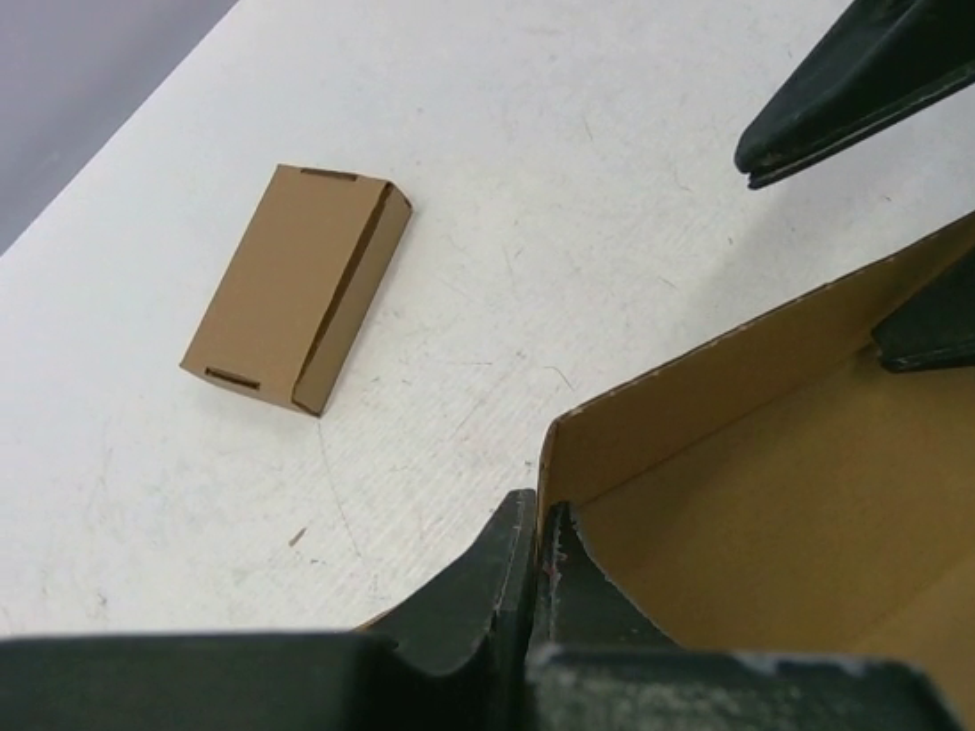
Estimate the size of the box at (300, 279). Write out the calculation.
Actual size ~ 13.2 cm
Endpoints: (249, 395), (347, 174)
Size in pixels = sqrt((347 - 249)**2 + (395 - 174)**2) = 242 px
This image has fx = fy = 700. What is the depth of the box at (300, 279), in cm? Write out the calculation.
Distance = focal length * actual size / size in pixels = 700 * 13.2 / 242 = 38.2 cm
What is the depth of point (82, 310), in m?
0.455
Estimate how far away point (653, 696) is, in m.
0.032
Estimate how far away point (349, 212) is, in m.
0.375
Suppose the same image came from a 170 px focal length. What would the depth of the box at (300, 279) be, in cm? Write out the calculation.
Distance = focal length * actual size / size in pixels = 170 * 13.2 / 242 = 9.3 cm
